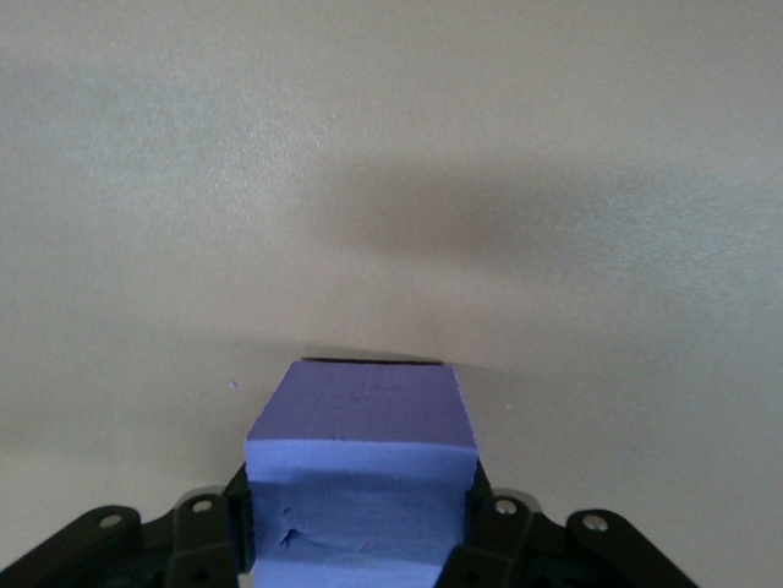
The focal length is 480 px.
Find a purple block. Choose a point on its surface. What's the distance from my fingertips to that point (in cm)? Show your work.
Where the fingertips would meet: pixel (365, 478), depth ≈ 16.4 cm
Purple block: pixel (362, 453), depth ≈ 11.9 cm
Forward = object depth - fingertip depth = 11.9 - 16.4 = -4.5 cm
Right of the fingertips ≈ 0.2 cm
Down from the fingertips ≈ -2.3 cm
Straight-line distance = √(forward² + right² + down²) = √((-4.5)² + 0.2² + (-2.3)²) = 5.1 cm
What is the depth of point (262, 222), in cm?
17.0
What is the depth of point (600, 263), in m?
0.17
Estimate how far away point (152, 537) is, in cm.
10.8
